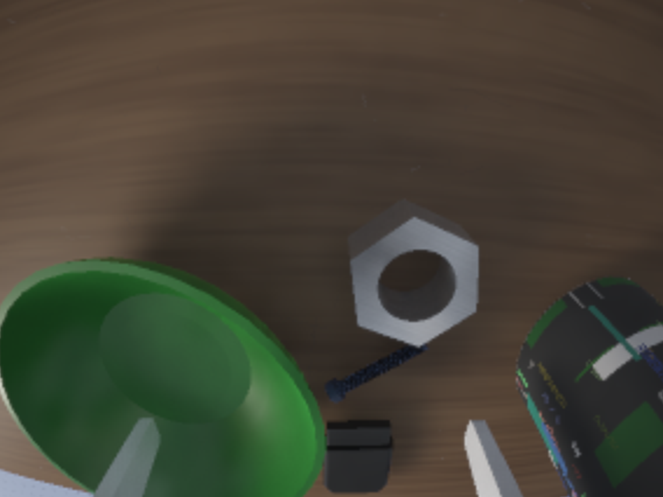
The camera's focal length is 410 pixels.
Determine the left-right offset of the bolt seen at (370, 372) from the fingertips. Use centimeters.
right 2.2 cm
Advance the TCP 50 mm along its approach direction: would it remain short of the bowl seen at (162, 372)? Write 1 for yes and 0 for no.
0
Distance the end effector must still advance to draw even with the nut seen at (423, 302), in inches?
1.0 in
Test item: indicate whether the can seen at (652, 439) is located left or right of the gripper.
right
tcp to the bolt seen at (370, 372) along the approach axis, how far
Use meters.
0.029 m
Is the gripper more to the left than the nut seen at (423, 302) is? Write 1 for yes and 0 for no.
1
